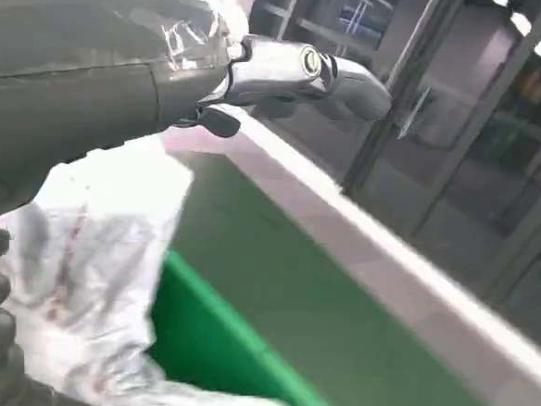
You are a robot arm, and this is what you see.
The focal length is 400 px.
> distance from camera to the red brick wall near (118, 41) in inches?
Not in this picture.
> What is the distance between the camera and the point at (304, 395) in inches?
10.9
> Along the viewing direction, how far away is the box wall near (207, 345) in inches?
12.7
